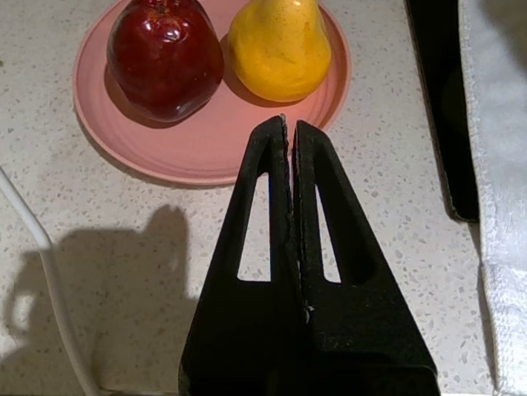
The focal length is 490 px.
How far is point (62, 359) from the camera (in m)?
0.269
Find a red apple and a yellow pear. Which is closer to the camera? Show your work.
Red apple: pixel (164, 50), depth ≈ 28.1 cm
Yellow pear: pixel (280, 44), depth ≈ 31.4 cm
Depths: 28.1 < 31.4
Closer: red apple
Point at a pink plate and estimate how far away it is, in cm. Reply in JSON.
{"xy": [187, 152], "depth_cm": 33.1}
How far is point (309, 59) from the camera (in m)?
0.319
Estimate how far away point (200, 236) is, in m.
0.303
